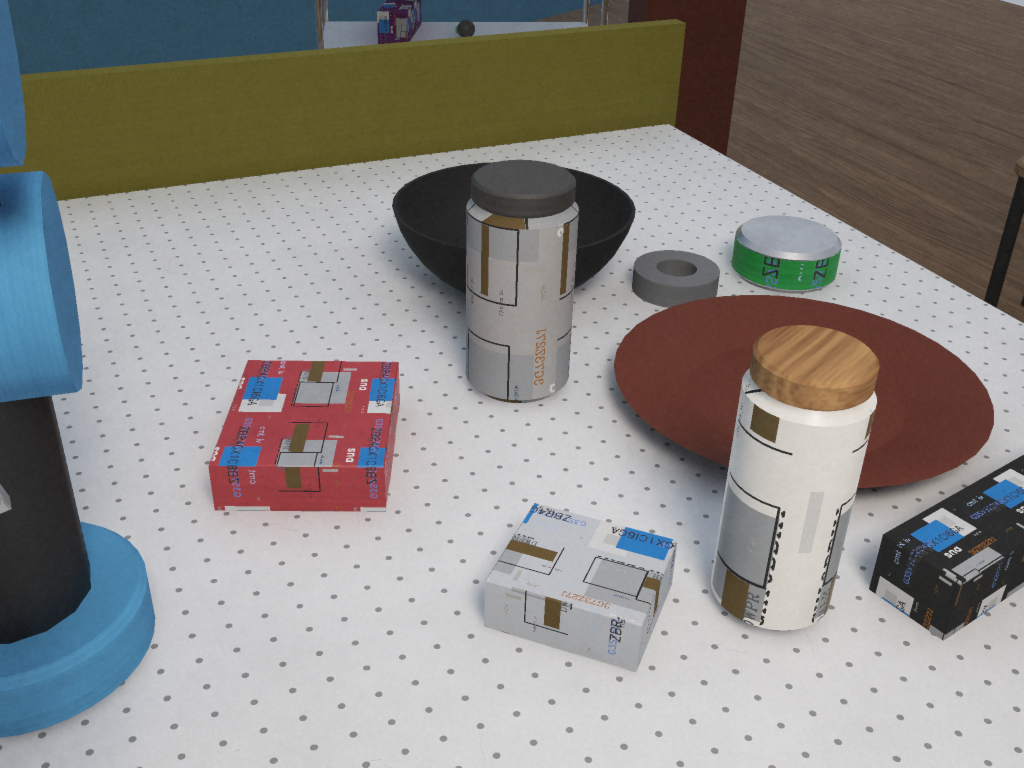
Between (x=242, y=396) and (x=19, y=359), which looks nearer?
(x=19, y=359)

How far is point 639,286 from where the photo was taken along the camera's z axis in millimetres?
855

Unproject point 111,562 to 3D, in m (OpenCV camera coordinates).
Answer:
(-0.192, 0.086, 0.523)

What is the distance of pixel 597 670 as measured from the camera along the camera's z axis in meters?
0.519

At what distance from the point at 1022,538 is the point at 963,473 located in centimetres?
11.8

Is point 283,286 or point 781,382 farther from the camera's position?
point 283,286

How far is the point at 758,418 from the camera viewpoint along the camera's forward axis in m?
0.489

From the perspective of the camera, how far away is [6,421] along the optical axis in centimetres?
43.2

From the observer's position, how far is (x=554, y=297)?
0.682 m

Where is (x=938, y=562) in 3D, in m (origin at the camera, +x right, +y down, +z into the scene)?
(0.209, 0.087, 0.534)

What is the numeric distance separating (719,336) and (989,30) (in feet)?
16.767

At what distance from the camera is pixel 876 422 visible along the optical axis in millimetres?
705

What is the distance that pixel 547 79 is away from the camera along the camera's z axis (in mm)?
1152

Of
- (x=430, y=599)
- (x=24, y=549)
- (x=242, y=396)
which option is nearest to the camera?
(x=24, y=549)

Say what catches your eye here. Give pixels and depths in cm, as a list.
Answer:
- box (581, 586): 52.3 cm

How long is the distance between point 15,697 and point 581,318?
485 millimetres

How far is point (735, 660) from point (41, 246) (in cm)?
35.8

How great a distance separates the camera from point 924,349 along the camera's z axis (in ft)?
2.505
